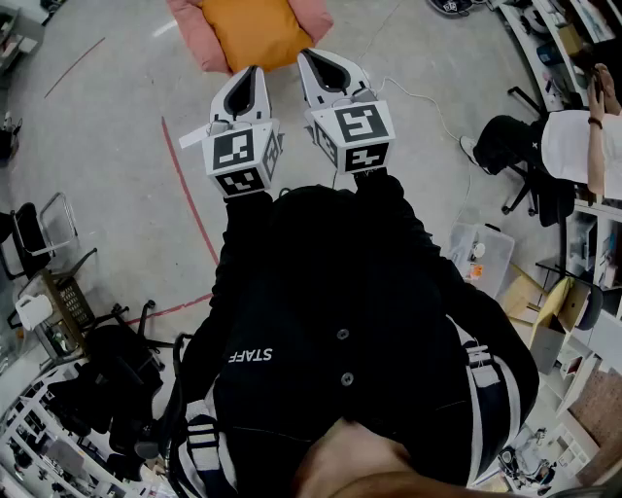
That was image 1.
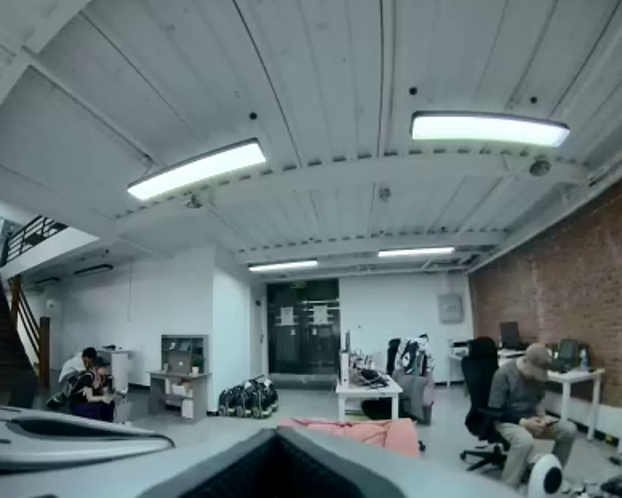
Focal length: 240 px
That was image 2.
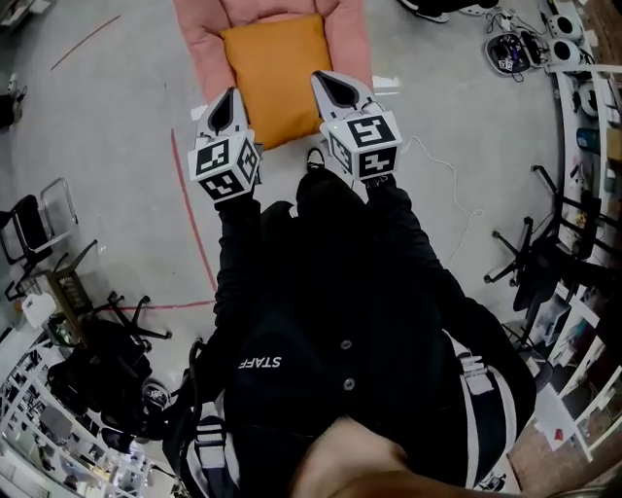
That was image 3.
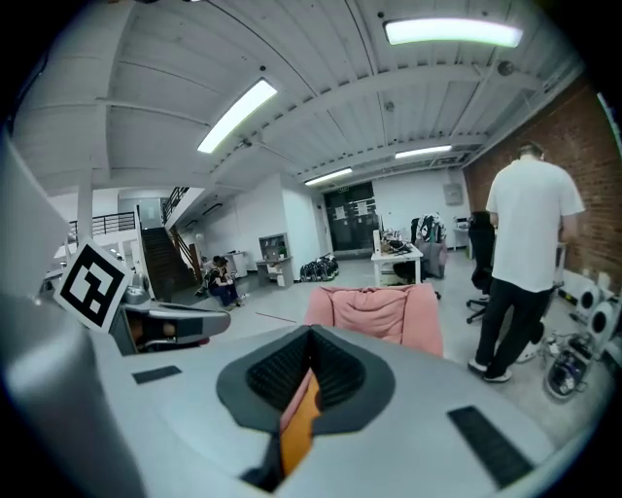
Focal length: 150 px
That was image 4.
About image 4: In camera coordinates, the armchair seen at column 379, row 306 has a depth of 2 feet.
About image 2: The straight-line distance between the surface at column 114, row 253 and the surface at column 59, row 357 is 10 feet.
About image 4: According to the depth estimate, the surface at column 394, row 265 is 7 feet from the camera.
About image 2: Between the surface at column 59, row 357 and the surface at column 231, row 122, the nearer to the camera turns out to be the surface at column 231, row 122.
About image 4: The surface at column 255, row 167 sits 9 feet from the camera.
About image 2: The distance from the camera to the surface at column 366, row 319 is 17 feet.
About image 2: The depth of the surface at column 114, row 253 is 12 feet.
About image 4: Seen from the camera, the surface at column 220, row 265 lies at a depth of 9 feet.
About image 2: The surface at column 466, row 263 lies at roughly 16 feet from the camera.
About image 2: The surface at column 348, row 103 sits 6 feet from the camera.
